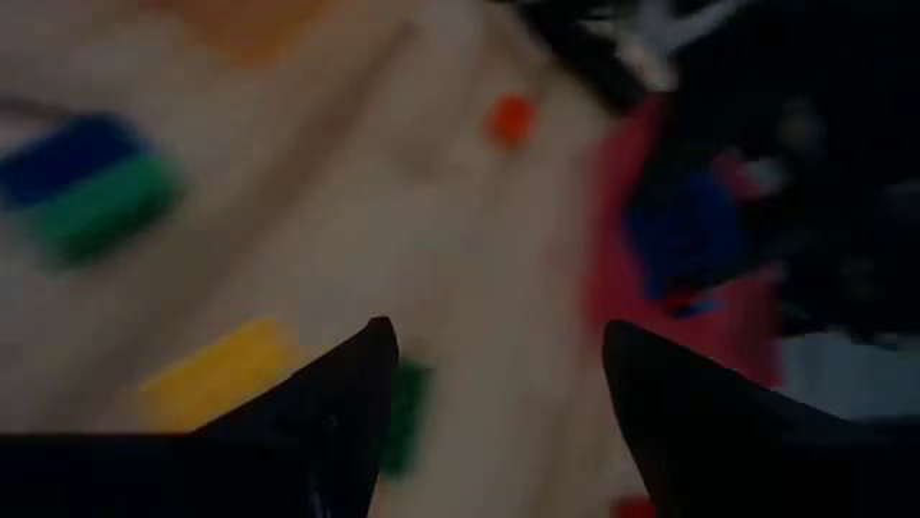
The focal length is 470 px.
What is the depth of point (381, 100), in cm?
37.3
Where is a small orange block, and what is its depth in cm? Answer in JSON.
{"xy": [512, 115], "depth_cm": 41.7}
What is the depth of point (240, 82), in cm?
31.2
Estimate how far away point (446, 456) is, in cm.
29.4
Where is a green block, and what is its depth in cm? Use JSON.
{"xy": [94, 215], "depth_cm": 21.3}
